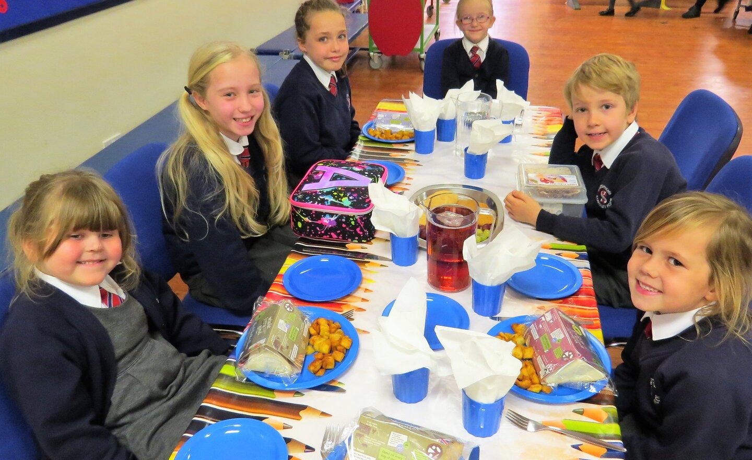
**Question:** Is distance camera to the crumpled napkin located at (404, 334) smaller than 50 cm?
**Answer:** no

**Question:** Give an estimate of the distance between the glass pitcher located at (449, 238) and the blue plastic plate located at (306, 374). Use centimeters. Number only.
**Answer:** 37

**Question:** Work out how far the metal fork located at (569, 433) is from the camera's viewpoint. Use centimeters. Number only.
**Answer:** 100

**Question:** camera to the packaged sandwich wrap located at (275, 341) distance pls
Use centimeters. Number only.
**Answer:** 108

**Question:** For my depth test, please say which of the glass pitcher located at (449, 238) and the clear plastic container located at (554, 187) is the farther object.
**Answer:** clear plastic container

